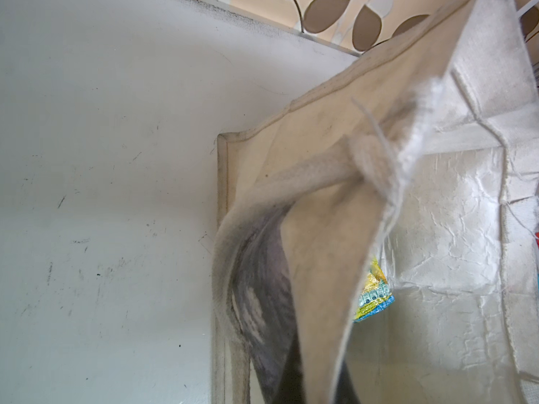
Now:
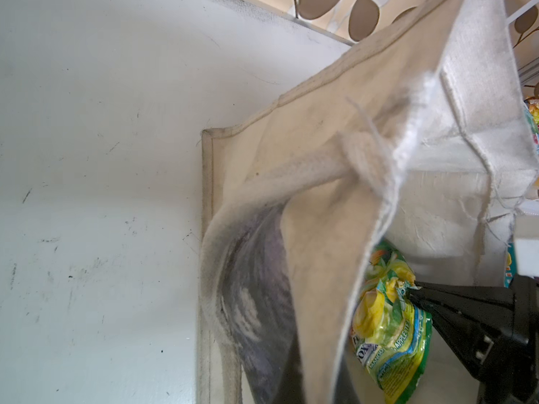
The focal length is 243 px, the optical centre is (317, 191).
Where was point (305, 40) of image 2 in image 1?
[311, 52]
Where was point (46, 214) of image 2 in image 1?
[77, 218]
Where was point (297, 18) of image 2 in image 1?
[303, 32]
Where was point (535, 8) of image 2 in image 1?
[537, 9]
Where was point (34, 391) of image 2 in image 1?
[66, 379]
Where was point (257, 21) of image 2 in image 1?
[265, 37]
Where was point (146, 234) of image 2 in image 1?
[165, 236]
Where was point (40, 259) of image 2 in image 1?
[72, 259]
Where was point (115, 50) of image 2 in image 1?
[137, 70]
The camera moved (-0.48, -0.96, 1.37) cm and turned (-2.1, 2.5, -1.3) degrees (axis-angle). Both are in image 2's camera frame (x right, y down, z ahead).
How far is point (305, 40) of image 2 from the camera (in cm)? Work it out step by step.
Same point in image 1: (311, 52)
Lens distortion: small, but non-square pixels can throw off triangulation
Depth ≈ 48.0 cm
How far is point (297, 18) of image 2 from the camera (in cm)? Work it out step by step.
Same point in image 1: (303, 32)
Lens distortion: small, but non-square pixels can throw off triangulation
Depth ≈ 49.3 cm
